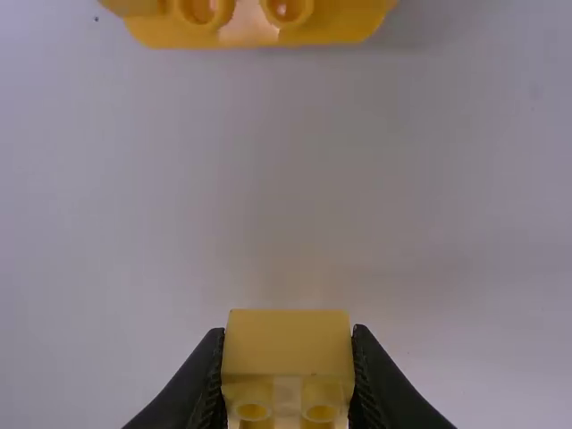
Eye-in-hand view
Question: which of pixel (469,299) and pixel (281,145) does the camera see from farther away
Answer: pixel (469,299)

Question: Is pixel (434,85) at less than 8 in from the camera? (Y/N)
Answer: Y

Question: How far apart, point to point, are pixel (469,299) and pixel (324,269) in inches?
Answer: 2

